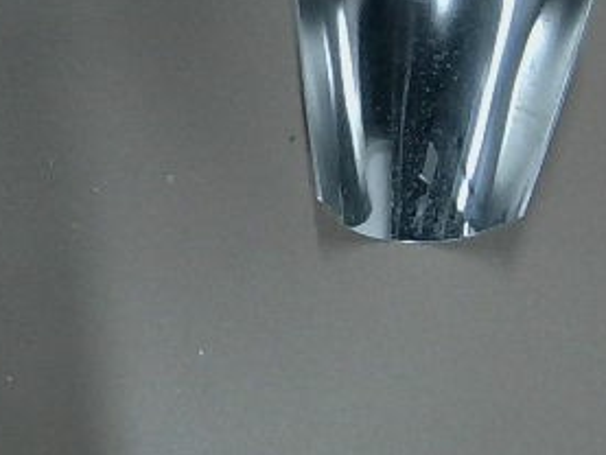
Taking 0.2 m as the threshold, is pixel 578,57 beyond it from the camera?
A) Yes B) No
A
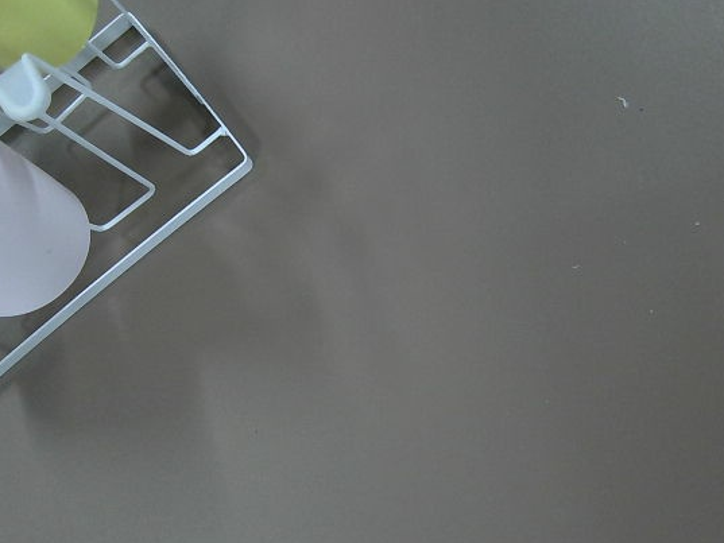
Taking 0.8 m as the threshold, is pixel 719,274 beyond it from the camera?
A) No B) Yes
A
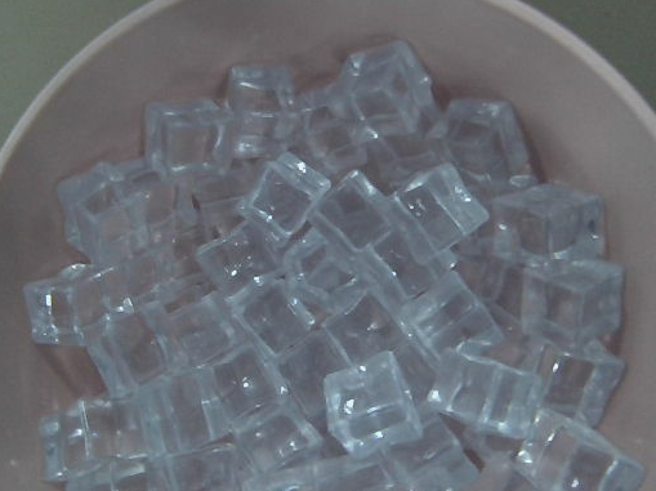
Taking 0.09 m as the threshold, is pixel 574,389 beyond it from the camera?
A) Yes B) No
A
